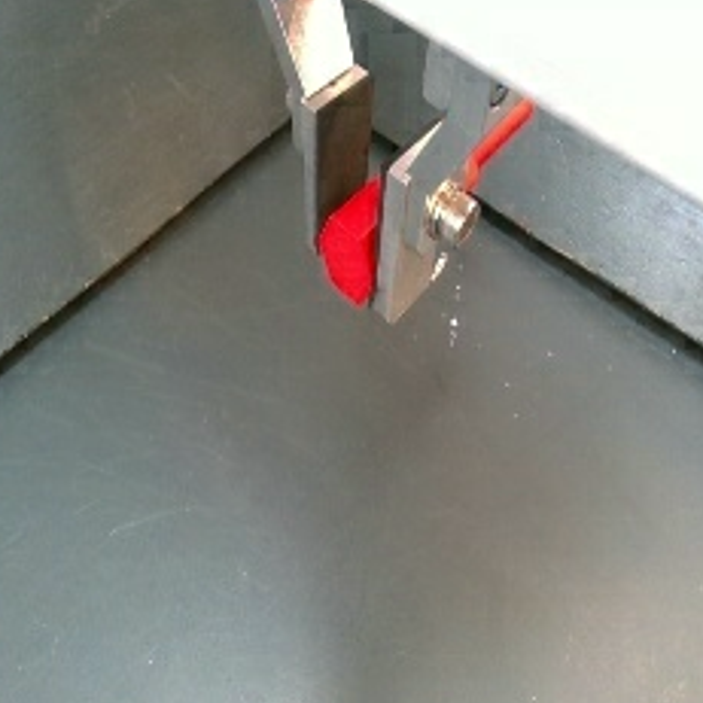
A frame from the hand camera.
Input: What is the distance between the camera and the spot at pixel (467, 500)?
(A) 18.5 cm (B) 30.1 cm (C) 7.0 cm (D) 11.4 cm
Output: A
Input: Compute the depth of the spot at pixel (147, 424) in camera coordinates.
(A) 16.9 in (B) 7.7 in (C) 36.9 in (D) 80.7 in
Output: B
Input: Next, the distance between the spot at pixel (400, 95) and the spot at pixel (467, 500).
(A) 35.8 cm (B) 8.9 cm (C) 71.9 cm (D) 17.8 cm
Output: D
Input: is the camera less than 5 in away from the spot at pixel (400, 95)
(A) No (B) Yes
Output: A
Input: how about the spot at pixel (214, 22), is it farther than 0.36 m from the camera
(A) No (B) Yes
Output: A
